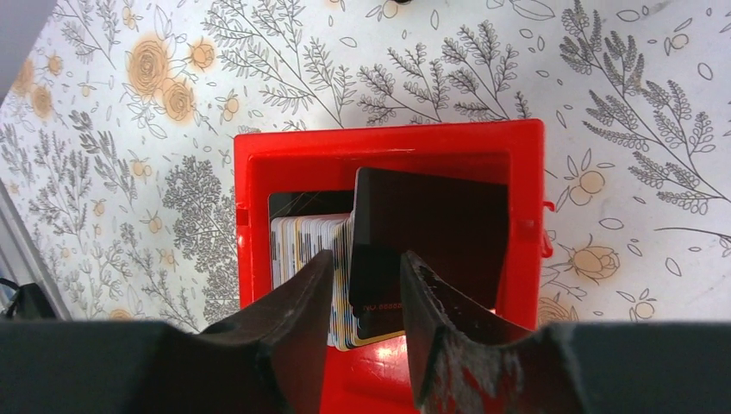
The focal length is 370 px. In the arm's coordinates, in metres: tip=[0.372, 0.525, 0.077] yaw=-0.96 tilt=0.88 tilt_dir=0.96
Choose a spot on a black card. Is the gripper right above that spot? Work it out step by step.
Black card: pixel (434, 216)
Spot straight below the gripper: (367, 257)
Offset right in the picture ≈ 0.027 m
Offset up in the picture ≈ 0.018 m
Picture right, in the arm's axes = (cos(yaw), sin(yaw)) = (cos(-0.96), sin(-0.96)) = (0.574, -0.819)
Picture up, in the arm's axes = (-sin(yaw), cos(yaw)) = (0.819, 0.574)
Move = offset right × picture right + offset up × picture up = 0.027 × (0.574, -0.819) + 0.018 × (0.819, 0.574) = (0.030, -0.012) m
Goal = tip + move = (0.372, 0.525) + (0.030, -0.012) = (0.402, 0.513) m
Distance to move = √(0.030² + (-0.012)²) = 0.032 m
Lined up (within 0.02 m)? 0.032 ≥ 0.02, so no
